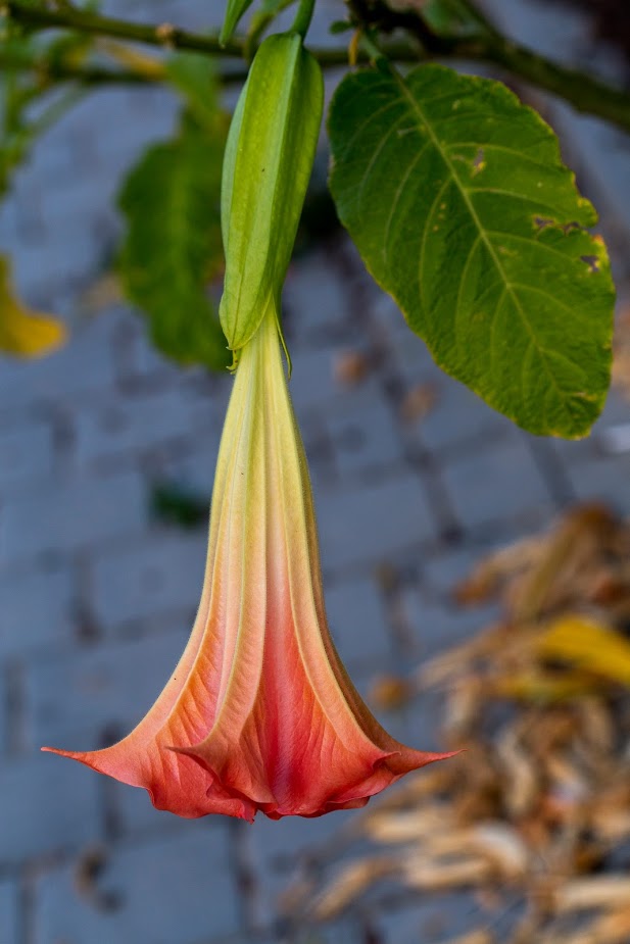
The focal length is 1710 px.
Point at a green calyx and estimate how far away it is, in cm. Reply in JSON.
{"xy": [265, 180], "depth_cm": 57.4}
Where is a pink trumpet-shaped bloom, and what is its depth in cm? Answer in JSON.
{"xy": [260, 645], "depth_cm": 55.8}
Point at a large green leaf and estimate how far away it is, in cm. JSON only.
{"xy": [479, 240], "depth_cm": 61.9}
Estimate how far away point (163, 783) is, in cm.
54.2
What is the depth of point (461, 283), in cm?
60.9
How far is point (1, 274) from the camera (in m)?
0.864
